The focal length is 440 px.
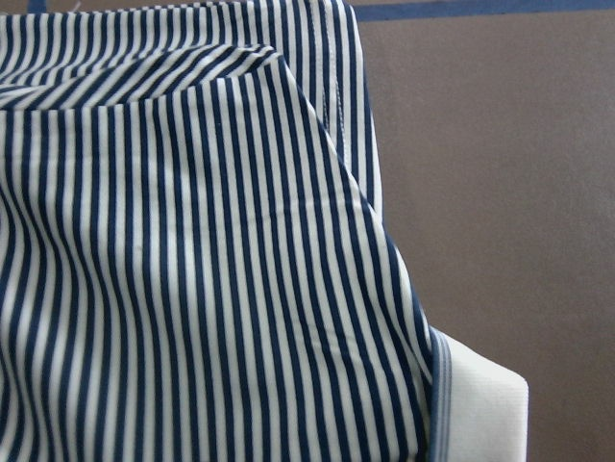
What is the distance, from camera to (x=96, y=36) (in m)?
0.238

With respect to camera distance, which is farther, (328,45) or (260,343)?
(328,45)

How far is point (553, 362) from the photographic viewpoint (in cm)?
21.1

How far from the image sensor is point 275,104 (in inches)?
8.82

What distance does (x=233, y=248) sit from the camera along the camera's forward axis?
0.208 meters

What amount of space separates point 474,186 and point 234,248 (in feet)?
0.422

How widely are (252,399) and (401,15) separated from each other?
22.7cm

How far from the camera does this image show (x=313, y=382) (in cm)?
19.0

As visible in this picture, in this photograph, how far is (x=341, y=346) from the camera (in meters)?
0.196

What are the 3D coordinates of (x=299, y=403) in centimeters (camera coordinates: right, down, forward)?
(-0.4, 7.3, 18.7)

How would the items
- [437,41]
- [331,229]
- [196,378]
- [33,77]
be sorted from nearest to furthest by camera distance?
1. [196,378]
2. [331,229]
3. [33,77]
4. [437,41]

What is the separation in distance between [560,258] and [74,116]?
0.826 feet

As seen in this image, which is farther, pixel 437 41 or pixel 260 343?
pixel 437 41

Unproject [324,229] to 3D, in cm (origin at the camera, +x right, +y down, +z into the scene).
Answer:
(0.7, 0.0, 20.9)

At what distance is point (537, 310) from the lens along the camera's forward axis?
0.217m

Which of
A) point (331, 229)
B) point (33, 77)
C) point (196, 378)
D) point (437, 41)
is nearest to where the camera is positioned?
point (196, 378)

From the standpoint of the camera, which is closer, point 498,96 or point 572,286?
point 572,286

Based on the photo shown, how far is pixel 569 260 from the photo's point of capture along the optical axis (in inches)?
8.81

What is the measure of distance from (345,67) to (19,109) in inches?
6.56

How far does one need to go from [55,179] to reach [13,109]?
4.8cm

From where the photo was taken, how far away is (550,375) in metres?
0.209

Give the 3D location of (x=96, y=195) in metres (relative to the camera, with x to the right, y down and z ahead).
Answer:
(-0.098, -0.016, 0.205)

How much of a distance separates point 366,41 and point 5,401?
0.255 meters
